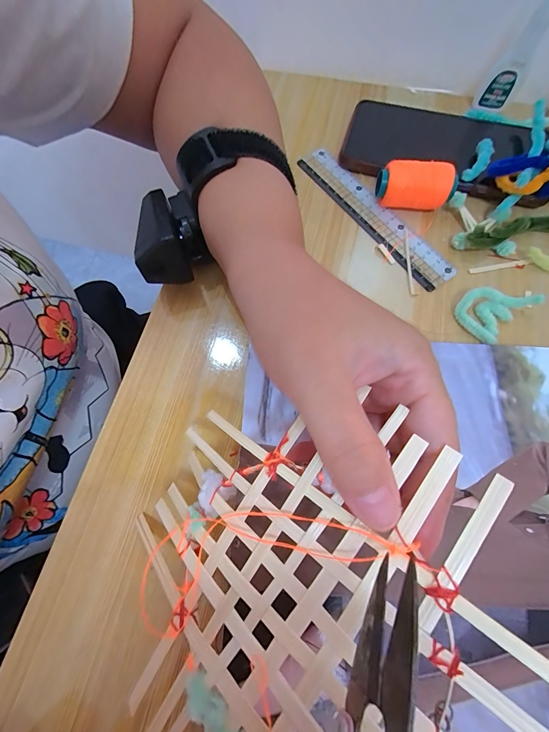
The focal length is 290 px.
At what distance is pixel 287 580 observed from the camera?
11.0 cm

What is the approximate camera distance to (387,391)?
0.119m

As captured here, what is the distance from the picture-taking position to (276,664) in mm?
103

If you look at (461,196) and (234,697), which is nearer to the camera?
(234,697)

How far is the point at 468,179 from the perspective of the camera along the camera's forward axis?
0.767ft

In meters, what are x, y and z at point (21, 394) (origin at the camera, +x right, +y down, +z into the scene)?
(-0.149, 0.017, 0.173)

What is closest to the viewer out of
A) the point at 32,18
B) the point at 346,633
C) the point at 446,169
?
the point at 346,633

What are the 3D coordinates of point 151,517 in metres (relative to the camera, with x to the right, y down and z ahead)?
(-0.070, 0.086, 0.166)

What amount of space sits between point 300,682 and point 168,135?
0.959 ft

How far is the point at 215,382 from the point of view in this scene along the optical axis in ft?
0.628

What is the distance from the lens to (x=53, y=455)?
22.8 centimetres

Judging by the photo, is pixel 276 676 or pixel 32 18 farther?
pixel 32 18

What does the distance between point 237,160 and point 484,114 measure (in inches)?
10.30

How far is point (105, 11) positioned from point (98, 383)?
9.66 inches

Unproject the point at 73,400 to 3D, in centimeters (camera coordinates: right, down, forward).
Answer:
(-16.7, 2.9, 24.4)

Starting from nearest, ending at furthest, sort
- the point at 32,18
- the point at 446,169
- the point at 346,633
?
the point at 346,633 < the point at 32,18 < the point at 446,169

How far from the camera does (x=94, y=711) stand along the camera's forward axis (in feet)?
0.459

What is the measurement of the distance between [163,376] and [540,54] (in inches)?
17.64

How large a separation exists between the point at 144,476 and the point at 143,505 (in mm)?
16

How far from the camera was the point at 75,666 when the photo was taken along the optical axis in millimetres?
146

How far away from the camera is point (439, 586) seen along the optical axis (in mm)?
89

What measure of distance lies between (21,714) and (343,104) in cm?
45.8
